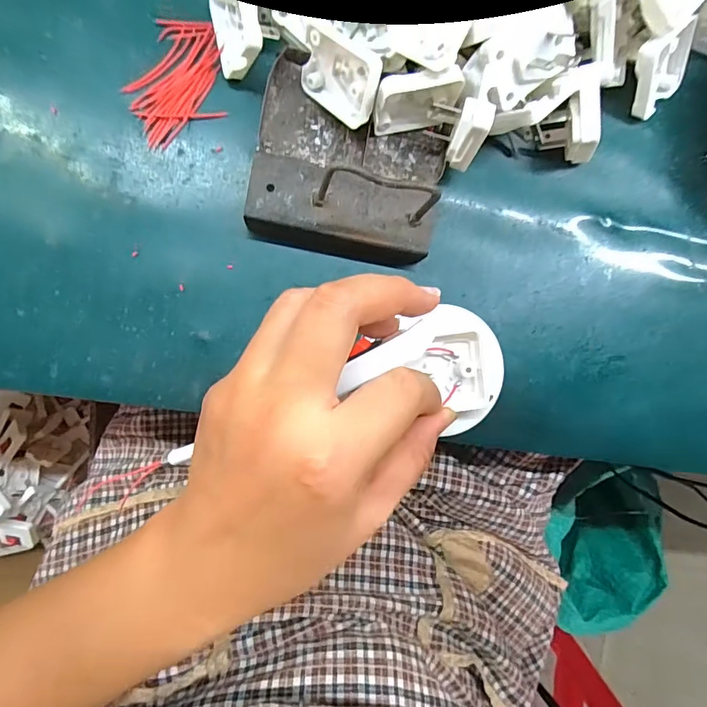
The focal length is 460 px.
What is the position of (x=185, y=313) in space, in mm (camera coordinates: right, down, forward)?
(-102, -24, 276)

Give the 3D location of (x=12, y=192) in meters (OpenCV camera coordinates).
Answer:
(-0.195, -0.092, 0.261)

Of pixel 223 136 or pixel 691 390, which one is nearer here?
pixel 223 136

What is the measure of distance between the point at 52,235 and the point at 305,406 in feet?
0.699

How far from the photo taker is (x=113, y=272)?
0.886 ft

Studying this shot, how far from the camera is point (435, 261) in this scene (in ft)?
0.978

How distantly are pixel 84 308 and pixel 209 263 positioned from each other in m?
0.076

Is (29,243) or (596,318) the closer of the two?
(29,243)

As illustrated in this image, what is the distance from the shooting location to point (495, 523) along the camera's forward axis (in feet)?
1.170

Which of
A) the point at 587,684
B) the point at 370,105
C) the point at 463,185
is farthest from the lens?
the point at 587,684

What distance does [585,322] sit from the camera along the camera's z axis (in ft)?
1.015

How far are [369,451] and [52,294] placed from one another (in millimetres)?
224

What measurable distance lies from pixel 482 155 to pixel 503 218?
0.043 m

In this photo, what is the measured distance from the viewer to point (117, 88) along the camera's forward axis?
265mm

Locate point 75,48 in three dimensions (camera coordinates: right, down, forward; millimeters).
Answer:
(-159, -175, 261)

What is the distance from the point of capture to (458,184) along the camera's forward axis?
0.295 meters

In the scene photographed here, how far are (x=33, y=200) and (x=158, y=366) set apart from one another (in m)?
0.118

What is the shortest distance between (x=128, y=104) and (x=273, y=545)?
0.850 feet

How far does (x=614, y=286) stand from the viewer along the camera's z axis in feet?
1.022

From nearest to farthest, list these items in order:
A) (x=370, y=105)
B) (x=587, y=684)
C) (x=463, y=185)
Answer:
(x=370, y=105), (x=463, y=185), (x=587, y=684)

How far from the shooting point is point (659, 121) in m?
0.310

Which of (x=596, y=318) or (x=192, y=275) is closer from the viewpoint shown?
(x=192, y=275)

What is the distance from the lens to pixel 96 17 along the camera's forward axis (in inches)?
10.36
